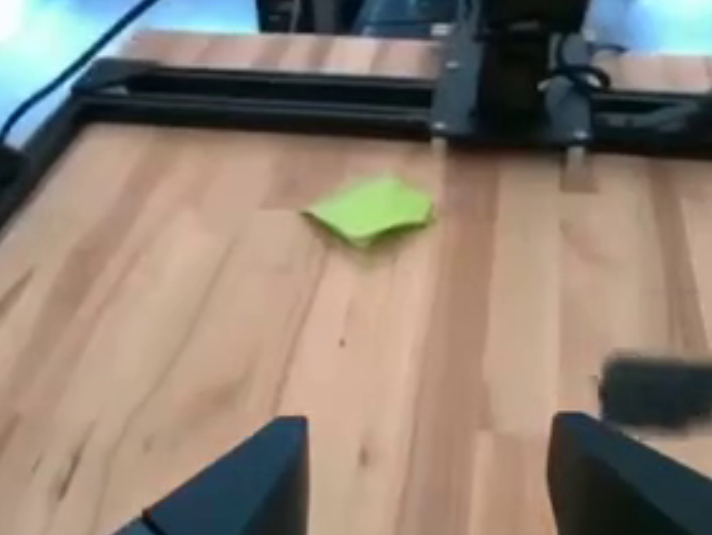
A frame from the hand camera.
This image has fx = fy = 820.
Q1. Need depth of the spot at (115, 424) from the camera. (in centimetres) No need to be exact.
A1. Somewhere near 46 cm.

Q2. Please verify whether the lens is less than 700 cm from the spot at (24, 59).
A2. Yes

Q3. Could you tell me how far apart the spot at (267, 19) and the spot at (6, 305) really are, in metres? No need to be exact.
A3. About 2.22 m.

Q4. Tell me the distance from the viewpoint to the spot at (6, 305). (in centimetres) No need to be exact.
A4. About 54 cm.

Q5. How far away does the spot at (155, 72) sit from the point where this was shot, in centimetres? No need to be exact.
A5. Its depth is about 76 cm.

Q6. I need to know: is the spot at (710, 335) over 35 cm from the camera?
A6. Yes

